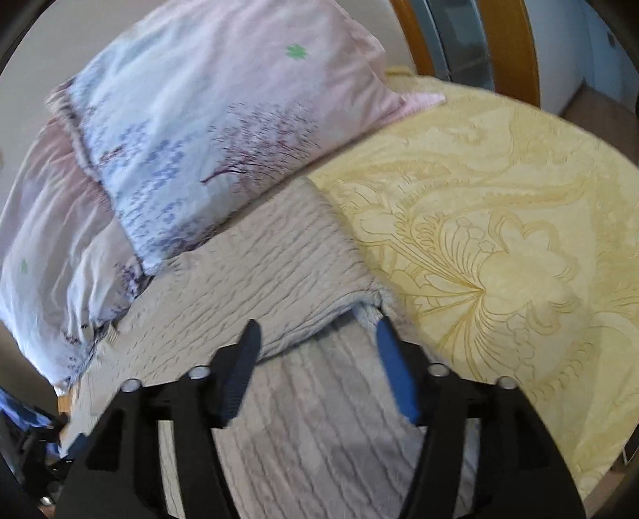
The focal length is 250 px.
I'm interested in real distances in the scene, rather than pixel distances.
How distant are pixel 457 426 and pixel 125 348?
0.353 metres

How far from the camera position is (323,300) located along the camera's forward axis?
0.464ft

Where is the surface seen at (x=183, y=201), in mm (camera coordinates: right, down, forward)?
(-149, -63, 238)

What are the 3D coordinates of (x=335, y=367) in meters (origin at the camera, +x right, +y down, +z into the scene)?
(0.008, 0.058, 0.125)

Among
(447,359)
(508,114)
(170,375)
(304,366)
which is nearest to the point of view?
(447,359)

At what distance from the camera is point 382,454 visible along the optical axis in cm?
8.6

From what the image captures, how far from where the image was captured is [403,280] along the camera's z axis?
0.480ft

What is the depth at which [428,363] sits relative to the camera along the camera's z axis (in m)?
0.079

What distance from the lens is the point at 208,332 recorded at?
0.600 ft

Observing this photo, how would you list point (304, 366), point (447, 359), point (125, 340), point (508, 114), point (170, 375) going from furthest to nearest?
point (125, 340), point (508, 114), point (170, 375), point (304, 366), point (447, 359)

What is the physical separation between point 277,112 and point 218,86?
7.2 centimetres

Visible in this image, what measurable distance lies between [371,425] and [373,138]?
0.928 feet

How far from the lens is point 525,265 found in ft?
0.361

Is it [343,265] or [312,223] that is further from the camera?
[312,223]

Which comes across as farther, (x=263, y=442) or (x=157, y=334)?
(x=157, y=334)

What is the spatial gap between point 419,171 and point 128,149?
0.321 m

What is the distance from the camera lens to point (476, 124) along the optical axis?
0.209 metres

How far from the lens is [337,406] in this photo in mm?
111

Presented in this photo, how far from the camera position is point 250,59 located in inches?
7.56

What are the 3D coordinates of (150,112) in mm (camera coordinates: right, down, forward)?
(-191, -167, 195)

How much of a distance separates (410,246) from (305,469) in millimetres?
150

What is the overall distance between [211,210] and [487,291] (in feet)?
0.865

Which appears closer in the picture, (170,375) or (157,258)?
(170,375)
